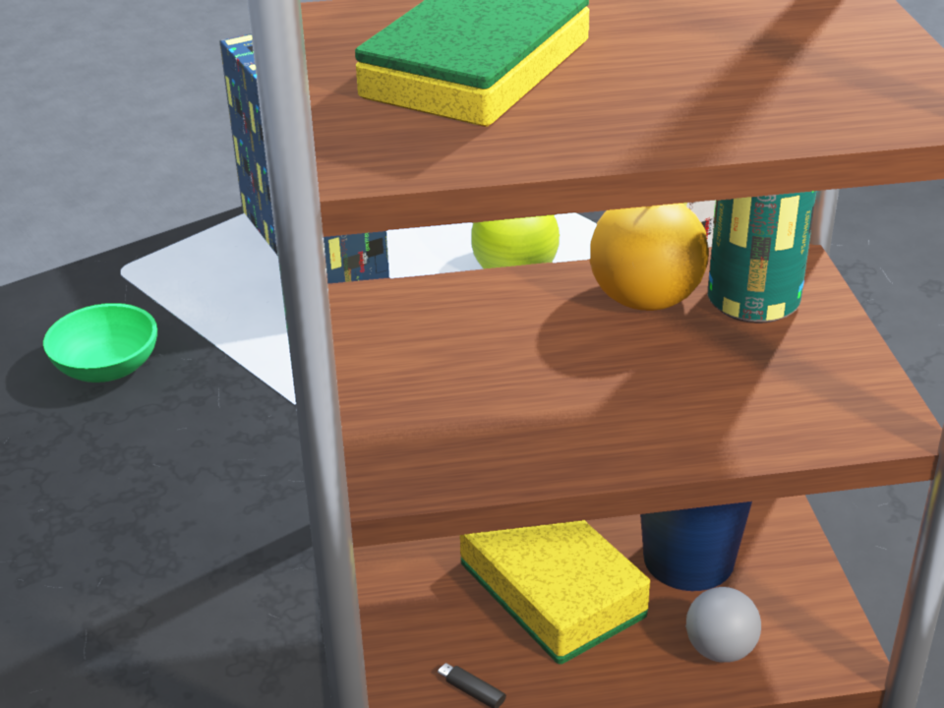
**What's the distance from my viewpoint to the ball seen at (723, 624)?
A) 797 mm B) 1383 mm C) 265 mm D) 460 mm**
A

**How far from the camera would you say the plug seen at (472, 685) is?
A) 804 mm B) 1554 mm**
A

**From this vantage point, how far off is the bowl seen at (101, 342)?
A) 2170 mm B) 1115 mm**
B

